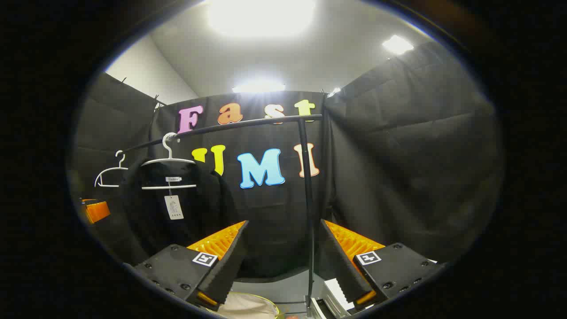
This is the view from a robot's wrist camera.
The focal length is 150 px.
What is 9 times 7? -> It's 63.
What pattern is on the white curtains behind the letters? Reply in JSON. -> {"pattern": null, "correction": "The curtains behind the letters are black, not white, and look plain."}
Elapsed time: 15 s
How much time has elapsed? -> 15 seconds have elapsed.
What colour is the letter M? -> The letter M is light blue.
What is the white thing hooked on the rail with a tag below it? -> It is a clothes hanger.
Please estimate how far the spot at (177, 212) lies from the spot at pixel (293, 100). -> 133 centimeters
